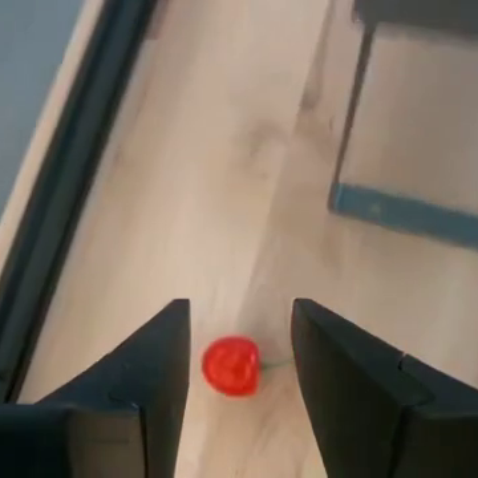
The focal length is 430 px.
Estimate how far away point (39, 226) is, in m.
0.209
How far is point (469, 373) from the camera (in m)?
0.172
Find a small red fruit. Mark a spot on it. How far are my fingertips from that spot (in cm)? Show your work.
Where the fingertips would meet: at (248, 318), depth: about 11.0 cm
Small red fruit: at (233, 365), depth: about 17.9 cm
Forward = object depth - fingertip depth = 17.9 - 11.0 = 6.9 cm
Right of the fingertips: about 0.0 cm
Down from the fingertips: about 3.2 cm
Total distance = sqrt(forward^2 + right^2 + down^2) = sqrt(6.9^2 + 0.0^2 + 3.2^2) = 7.6 cm
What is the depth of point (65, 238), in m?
0.212
